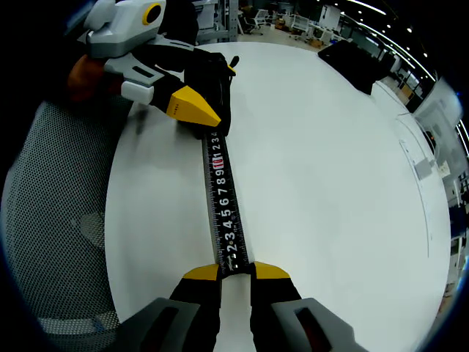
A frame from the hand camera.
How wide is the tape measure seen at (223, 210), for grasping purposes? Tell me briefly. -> My estimate is 2.3 cm.
